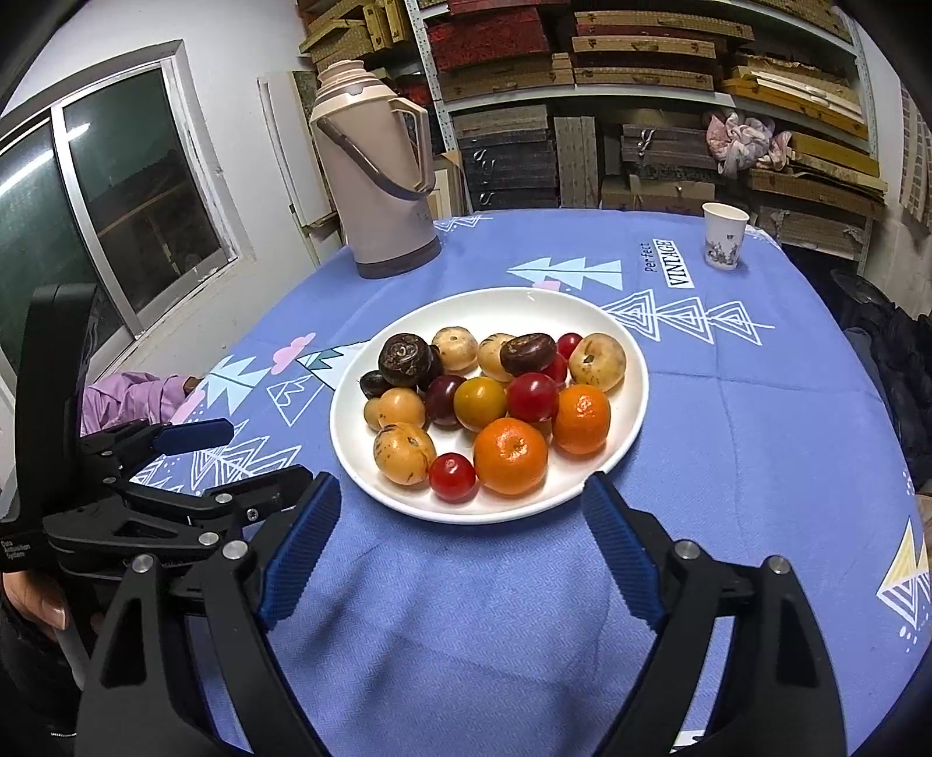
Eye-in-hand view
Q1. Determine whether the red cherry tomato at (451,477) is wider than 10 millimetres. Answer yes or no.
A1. yes

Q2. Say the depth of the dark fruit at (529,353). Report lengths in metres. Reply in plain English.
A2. The distance between the lens and the dark fruit at (529,353) is 0.245 metres.

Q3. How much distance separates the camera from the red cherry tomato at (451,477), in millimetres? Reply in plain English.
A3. The range from the camera to the red cherry tomato at (451,477) is 216 millimetres.

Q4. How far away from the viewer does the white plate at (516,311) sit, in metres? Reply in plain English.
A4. Along the camera's viewing axis, the white plate at (516,311) is 0.363 metres out.

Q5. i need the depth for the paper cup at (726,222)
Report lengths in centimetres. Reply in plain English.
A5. In camera coordinates, the paper cup at (726,222) has a depth of 34.0 centimetres.

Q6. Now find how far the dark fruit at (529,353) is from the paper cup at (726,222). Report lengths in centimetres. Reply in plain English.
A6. From the paper cup at (726,222) to the dark fruit at (529,353) it is 37.3 centimetres.

